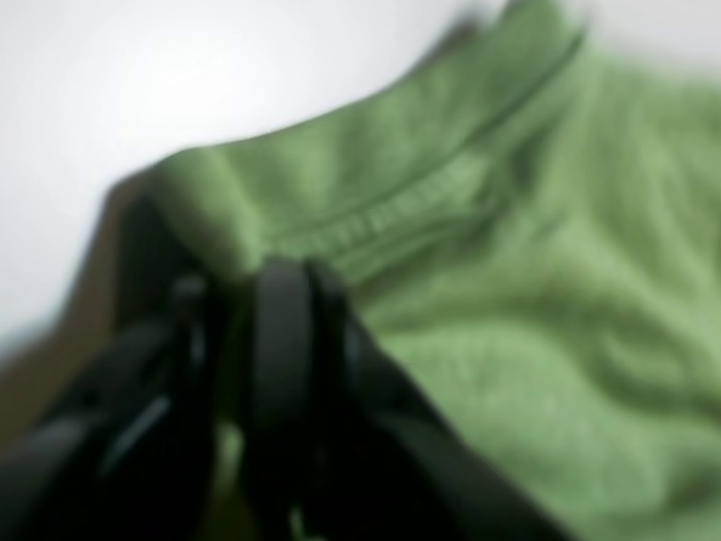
Q1. Depth to point <232, 48>, please. Give it in cm. Round it.
A1. 12 cm from the camera.

Q2. Depth to point <293, 127>, please. Give it in cm. Round it.
A2. 13 cm from the camera.

Q3. Depth to point <112, 43>, please. Give it in cm. Round it.
A3. 11 cm from the camera.

Q4. Depth to point <29, 128>, please. Give it in cm. Round it.
A4. 10 cm from the camera.

Q5. Depth to point <18, 403>, please. Give it in cm. Round it.
A5. 9 cm from the camera.

Q6. Depth to point <608, 15>, please. Give it in cm. Round it.
A6. 22 cm from the camera.

